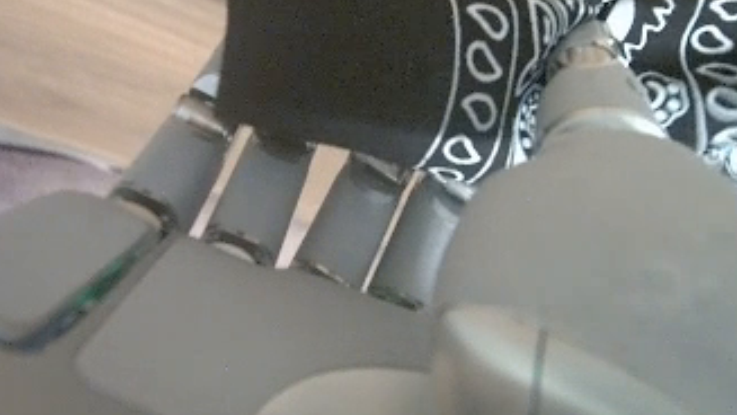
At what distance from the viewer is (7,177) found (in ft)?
1.32

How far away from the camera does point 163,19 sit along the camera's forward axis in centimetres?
22.9

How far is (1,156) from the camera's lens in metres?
0.41

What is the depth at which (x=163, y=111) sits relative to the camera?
0.31m

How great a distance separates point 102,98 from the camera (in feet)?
1.02

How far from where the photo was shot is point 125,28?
242 mm

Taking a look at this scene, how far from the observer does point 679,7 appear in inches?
5.46
